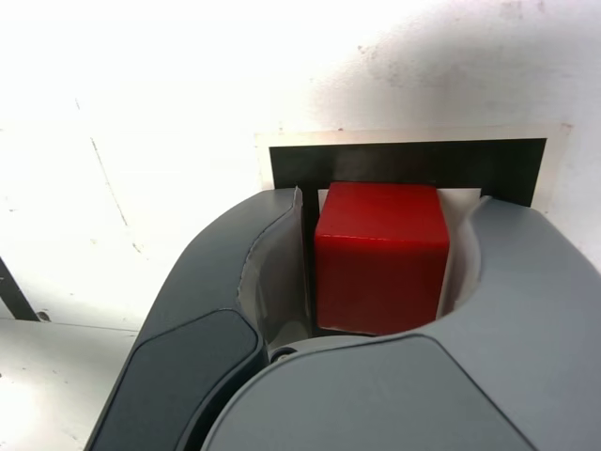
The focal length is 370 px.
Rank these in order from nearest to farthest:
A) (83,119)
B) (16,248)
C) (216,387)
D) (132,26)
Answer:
(216,387) < (132,26) < (83,119) < (16,248)

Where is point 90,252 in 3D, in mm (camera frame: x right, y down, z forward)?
(-109, 14, 192)

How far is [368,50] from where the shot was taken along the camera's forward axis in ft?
0.391

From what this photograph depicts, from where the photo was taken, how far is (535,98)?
11.7cm

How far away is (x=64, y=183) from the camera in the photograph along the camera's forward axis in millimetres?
173

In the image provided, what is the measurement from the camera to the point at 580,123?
11.8cm

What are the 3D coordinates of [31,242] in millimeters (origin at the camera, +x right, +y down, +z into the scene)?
(-145, 9, 198)

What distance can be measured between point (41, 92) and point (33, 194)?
0.056 metres

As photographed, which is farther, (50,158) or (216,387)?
(50,158)

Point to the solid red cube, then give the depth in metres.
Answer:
(380, 258), 0.111 metres

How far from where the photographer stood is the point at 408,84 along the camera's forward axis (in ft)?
0.400

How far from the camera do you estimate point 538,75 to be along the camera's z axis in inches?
4.46

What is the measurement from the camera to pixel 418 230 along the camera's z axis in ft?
0.366

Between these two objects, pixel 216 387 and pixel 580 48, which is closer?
pixel 216 387

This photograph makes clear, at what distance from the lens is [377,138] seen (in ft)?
0.436

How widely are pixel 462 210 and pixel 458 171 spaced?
16 mm

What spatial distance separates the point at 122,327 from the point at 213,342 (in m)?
0.179

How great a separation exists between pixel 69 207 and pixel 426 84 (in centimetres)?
17.1
